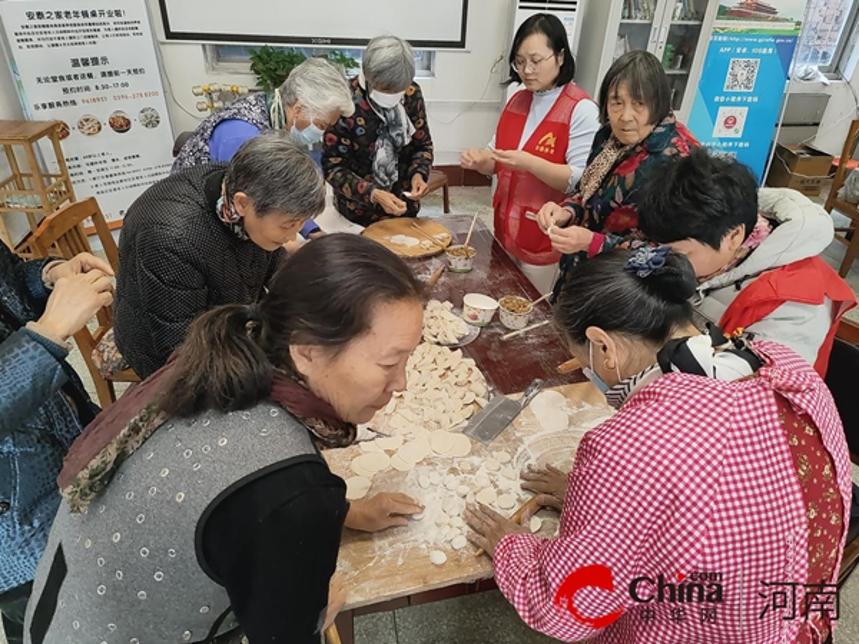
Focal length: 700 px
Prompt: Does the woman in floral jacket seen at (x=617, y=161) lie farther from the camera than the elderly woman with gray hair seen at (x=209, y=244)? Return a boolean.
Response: true

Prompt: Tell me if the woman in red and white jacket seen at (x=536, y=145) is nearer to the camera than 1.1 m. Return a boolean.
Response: false

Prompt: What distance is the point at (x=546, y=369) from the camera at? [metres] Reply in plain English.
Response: The range from the camera to the point at (x=546, y=369) is 1.797 m.

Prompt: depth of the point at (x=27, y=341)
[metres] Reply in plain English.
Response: The distance between the lens and the point at (x=27, y=341) is 1.202 m.

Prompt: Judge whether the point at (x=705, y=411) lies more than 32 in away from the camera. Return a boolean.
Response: true

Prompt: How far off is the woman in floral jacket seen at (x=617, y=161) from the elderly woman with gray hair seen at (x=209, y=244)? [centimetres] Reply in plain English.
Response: distance from the elderly woman with gray hair seen at (x=209, y=244) to the woman in floral jacket seen at (x=617, y=161) is roughly 112.7 cm

